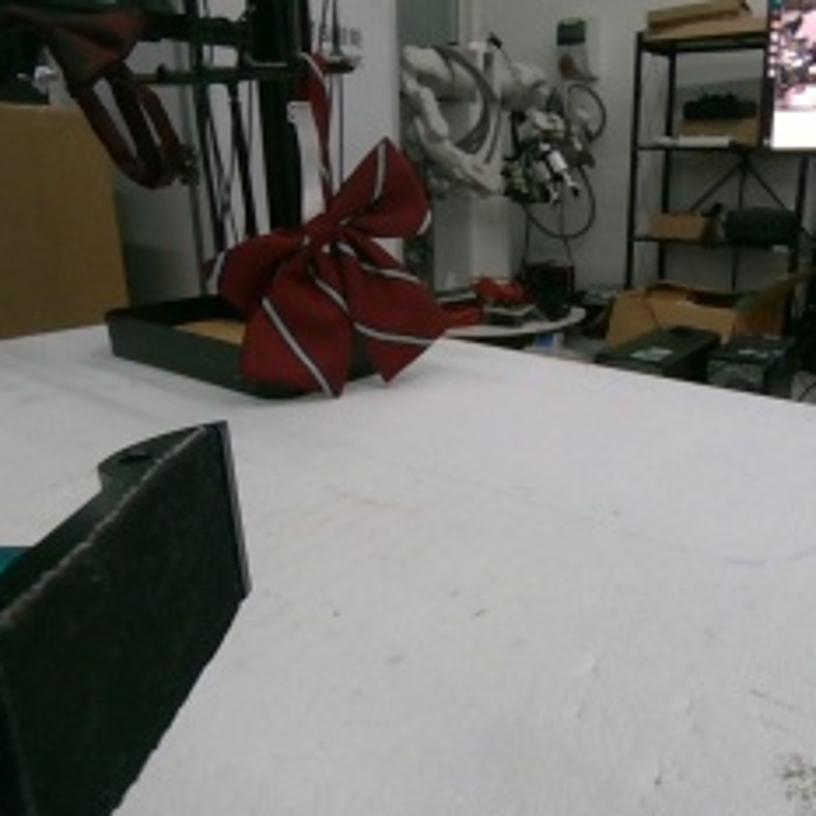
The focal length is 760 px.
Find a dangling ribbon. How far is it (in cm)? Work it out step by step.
Location: (323, 292)
Edges: (252, 239), (429, 215)
Span in the image = sqrt((429 - 252)^2 + (239 - 215)^2) = 179 px
Actual span ≈ 10.2 cm
Distance = focal length * actual span / span in the image = 760 * 10.2 / 179 = 43.3 cm
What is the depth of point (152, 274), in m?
2.30
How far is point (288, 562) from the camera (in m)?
0.27
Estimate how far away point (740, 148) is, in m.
2.92
